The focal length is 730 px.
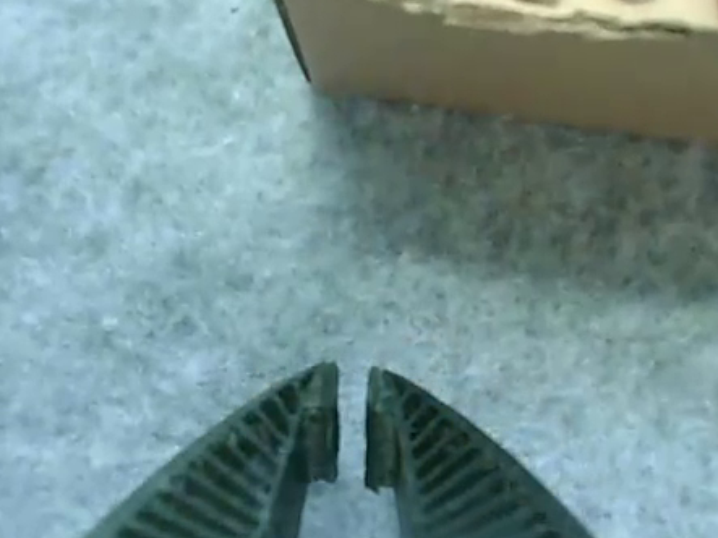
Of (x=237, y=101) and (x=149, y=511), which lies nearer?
(x=149, y=511)

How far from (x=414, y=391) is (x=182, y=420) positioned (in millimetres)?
46

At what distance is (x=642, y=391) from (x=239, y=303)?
0.254 ft

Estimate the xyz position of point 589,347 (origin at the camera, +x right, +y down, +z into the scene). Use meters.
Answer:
(0.043, 0.015, 0.136)

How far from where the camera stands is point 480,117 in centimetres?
14.2

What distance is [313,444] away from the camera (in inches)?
4.44

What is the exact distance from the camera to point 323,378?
119 millimetres

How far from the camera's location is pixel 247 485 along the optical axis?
9.8 centimetres

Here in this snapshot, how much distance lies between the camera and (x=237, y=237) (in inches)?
5.54

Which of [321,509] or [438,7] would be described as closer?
[438,7]

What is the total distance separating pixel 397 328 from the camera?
0.138m

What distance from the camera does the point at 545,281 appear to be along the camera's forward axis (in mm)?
138

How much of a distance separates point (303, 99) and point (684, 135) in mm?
74

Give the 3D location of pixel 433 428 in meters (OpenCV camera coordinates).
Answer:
(0.011, 0.024, 0.111)

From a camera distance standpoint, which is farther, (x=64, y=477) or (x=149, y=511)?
(x=64, y=477)

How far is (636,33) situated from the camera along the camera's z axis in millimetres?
94

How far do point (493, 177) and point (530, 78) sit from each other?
0.089 ft

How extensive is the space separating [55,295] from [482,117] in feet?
0.289

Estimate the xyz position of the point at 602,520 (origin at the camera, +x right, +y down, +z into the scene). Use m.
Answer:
(0.044, 0.046, 0.133)

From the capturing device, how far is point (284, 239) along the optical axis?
14.0 cm

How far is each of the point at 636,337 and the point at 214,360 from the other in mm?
79
